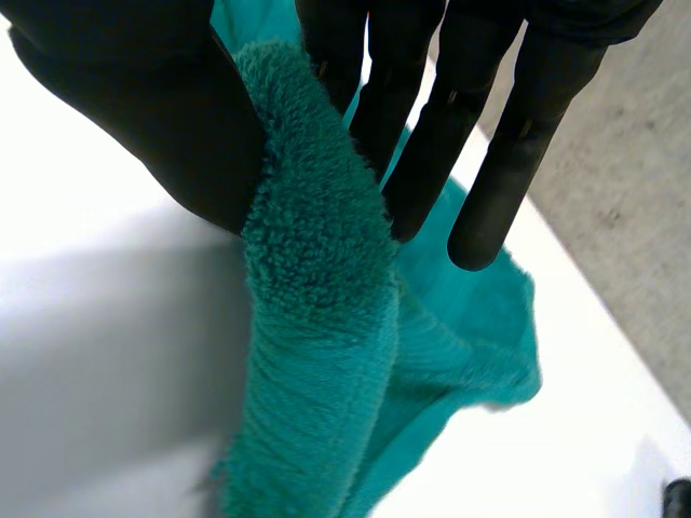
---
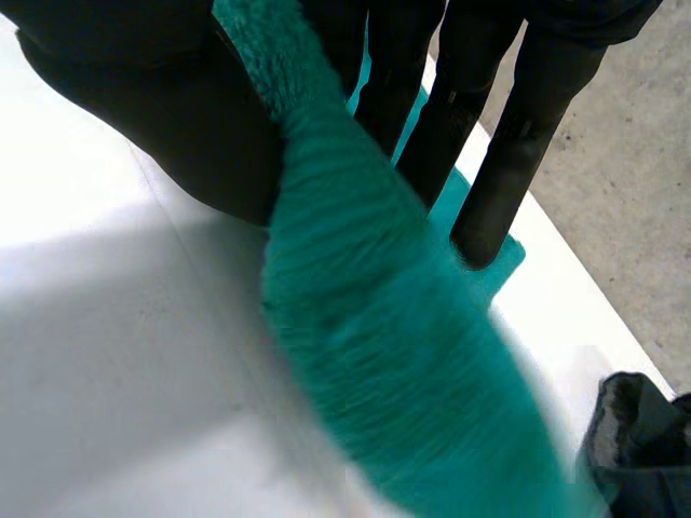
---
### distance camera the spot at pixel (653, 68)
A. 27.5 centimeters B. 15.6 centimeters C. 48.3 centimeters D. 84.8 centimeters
C

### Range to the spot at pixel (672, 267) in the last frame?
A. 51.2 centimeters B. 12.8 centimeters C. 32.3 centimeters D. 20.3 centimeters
A

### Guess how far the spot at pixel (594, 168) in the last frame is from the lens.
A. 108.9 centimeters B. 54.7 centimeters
B

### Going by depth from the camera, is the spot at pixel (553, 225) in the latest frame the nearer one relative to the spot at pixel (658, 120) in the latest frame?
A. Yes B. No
B

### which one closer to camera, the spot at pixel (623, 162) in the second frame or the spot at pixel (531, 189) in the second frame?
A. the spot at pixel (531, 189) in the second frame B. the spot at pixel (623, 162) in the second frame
B

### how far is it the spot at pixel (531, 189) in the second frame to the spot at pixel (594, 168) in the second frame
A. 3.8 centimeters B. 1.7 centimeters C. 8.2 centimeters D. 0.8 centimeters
C

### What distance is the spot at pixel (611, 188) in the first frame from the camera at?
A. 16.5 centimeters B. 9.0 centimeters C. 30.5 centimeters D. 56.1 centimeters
D

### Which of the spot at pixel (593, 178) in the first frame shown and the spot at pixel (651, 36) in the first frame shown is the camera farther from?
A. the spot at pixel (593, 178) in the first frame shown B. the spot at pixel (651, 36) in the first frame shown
A

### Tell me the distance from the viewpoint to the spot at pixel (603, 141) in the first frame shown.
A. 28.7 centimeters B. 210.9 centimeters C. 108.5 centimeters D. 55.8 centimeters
D

